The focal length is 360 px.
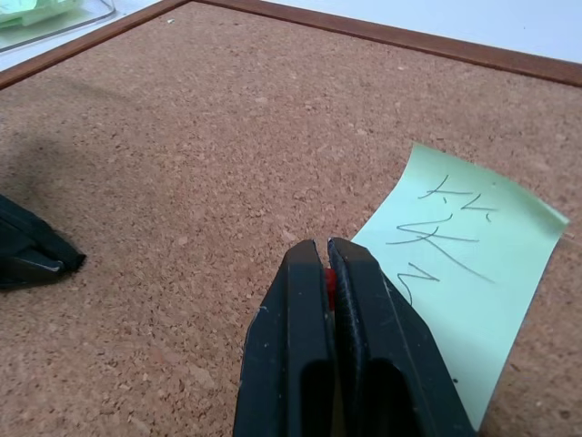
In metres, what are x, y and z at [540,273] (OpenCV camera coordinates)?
(0.073, 0.016, 0.102)

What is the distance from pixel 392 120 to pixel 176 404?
5.24 inches

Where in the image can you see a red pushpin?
(329, 281)

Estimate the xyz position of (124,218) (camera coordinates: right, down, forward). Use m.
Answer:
(-0.060, 0.000, 0.131)

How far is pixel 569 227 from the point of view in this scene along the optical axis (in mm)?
111

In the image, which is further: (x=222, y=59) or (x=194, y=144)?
(x=222, y=59)

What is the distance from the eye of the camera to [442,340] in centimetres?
9.2

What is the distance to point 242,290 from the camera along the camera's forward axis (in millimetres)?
107

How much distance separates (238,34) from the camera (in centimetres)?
22.9

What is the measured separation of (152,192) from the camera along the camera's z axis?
138 mm

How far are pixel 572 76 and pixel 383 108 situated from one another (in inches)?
3.55

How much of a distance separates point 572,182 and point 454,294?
0.219 feet

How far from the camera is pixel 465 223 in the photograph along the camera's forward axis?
11.6cm

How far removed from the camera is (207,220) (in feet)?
0.415

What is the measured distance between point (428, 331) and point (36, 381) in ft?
0.329

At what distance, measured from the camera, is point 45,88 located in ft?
0.666

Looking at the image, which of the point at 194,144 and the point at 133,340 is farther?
the point at 194,144

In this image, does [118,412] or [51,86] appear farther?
[51,86]

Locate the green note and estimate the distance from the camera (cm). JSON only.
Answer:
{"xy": [464, 274], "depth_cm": 10.4}
